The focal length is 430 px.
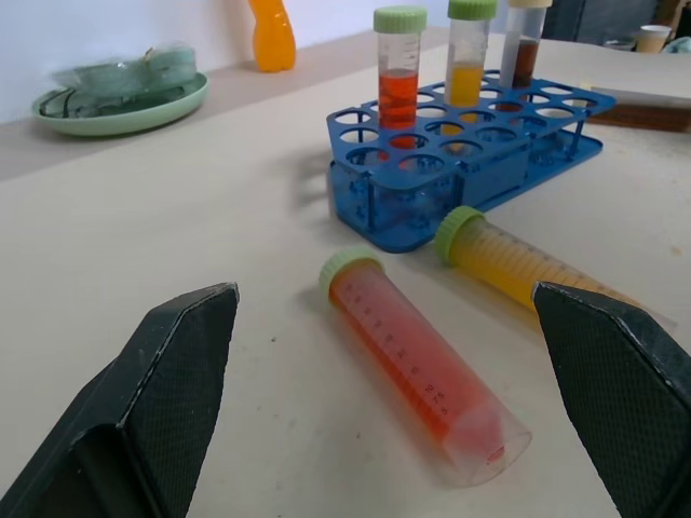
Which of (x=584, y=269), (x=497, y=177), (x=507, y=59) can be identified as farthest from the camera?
(x=507, y=59)

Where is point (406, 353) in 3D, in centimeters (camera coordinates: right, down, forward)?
(2.6, 3.8, 17.5)

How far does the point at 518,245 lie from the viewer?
22.3 centimetres

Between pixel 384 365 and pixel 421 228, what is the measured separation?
0.117 m

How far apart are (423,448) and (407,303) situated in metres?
0.062

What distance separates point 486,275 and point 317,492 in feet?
0.452

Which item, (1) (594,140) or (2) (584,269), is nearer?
(2) (584,269)

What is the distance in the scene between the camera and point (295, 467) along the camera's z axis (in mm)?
155

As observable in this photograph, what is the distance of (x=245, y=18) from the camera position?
63.5cm

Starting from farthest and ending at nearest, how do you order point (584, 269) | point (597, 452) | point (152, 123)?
point (152, 123), point (584, 269), point (597, 452)

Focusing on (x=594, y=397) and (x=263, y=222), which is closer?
(x=594, y=397)

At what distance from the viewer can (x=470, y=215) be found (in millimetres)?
239

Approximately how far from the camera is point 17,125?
0.491 metres

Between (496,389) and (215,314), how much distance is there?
0.443 feet

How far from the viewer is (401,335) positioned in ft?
0.592

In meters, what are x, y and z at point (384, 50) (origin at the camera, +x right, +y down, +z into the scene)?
(0.027, -0.139, 0.279)

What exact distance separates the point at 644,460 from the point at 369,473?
0.348ft

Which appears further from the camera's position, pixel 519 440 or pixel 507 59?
pixel 507 59

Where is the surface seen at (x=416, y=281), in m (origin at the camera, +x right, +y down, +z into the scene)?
(0.040, 0.012, 0.238)

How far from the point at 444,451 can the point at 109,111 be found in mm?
480

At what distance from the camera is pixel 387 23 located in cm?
26.5

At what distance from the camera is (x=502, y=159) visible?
0.939ft

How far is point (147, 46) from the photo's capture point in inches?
21.96
